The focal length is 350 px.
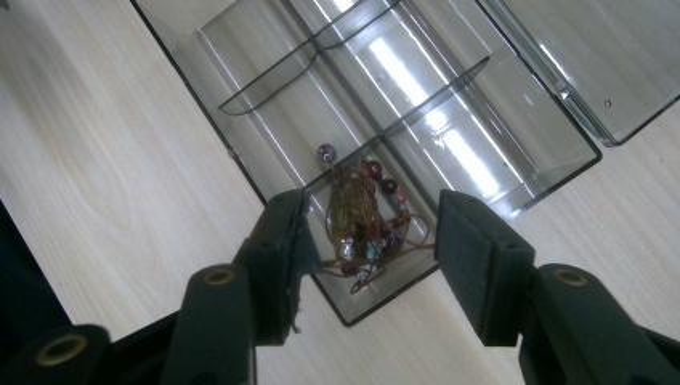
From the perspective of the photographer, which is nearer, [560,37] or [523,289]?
[523,289]

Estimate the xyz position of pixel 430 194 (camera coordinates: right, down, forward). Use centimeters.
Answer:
(4.8, 0.1, 18.5)

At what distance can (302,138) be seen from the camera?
195 mm

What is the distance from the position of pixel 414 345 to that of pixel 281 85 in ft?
0.524

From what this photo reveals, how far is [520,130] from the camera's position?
0.591ft

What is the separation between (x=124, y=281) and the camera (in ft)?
0.680

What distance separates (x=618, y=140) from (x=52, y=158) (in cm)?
32.4

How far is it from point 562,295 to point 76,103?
26.6 centimetres

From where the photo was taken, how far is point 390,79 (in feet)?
0.622

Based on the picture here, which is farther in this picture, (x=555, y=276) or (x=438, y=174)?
(x=438, y=174)

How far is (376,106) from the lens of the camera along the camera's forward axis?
0.190 metres

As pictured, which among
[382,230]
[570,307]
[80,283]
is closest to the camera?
[570,307]

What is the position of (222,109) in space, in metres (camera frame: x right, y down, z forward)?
(-0.068, -0.048, 0.202)

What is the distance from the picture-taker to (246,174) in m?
0.199

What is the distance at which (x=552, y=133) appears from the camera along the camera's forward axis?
7.01 inches

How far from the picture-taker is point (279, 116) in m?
0.197

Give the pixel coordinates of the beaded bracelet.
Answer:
[363, 222]

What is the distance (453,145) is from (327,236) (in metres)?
0.083
